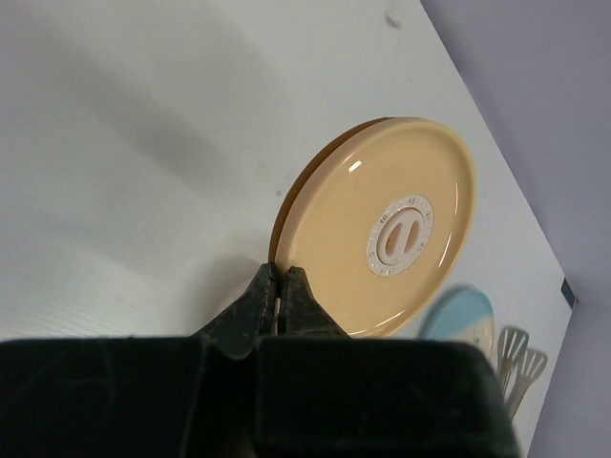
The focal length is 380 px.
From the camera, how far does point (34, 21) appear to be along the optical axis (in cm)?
22.5

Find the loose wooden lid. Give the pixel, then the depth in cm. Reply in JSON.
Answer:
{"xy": [401, 229], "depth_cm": 17.7}

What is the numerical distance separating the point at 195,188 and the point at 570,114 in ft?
1.584

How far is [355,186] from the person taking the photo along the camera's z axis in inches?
5.90

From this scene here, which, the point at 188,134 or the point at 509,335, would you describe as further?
the point at 509,335

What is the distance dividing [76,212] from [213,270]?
110 mm

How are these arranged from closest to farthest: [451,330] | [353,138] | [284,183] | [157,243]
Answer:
1. [353,138]
2. [157,243]
3. [284,183]
4. [451,330]

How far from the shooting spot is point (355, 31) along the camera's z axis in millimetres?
380

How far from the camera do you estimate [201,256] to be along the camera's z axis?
1.005 feet

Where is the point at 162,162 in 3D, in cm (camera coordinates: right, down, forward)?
(-10.1, -5.2, 28.0)

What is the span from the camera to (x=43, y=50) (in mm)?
229

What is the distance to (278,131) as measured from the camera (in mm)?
337

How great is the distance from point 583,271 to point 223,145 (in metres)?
0.827

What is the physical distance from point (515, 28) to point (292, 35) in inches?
10.48

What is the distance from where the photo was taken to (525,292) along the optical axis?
70.0cm

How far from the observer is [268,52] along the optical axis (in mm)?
322

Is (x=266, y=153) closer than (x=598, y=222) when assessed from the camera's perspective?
Yes

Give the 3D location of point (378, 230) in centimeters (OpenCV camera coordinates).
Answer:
(3.6, -0.1, 16.8)
